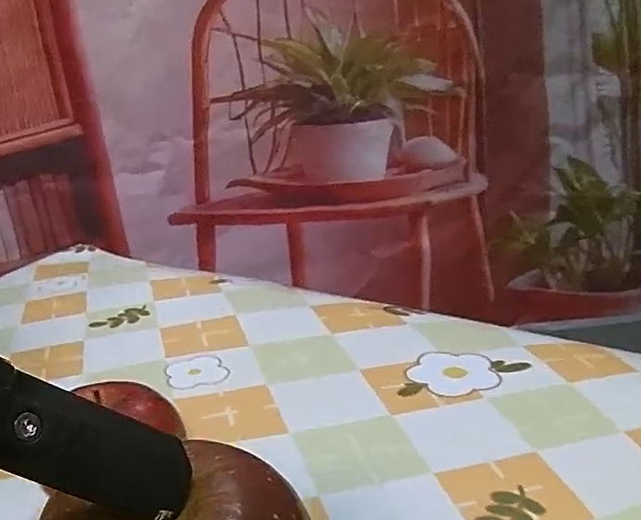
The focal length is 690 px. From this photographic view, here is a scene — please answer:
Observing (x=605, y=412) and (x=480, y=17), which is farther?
(x=480, y=17)

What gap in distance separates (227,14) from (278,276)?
37.7 centimetres

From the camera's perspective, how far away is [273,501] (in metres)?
0.129

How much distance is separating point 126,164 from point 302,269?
289 mm

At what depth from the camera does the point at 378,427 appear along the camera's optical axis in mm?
349

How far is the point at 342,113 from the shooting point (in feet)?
3.085

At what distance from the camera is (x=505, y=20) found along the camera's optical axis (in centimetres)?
95.0

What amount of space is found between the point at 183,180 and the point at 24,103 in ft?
0.781

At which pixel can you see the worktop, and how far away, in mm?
(531, 433), 334 mm

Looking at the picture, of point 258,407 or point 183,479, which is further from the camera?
point 258,407

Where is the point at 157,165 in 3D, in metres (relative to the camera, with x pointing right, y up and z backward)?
(-0.212, 0.131, -0.903)

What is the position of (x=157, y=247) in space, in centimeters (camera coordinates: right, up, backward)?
(-22.2, 2.0, -93.4)

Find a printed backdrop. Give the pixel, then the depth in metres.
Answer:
(301, 47), 0.902 metres

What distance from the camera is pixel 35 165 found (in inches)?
33.68

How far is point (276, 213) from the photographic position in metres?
0.964

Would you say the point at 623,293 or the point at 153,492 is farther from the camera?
the point at 623,293

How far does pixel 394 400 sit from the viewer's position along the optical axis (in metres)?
0.373

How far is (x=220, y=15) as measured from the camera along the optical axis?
863mm

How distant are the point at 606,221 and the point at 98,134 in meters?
0.794
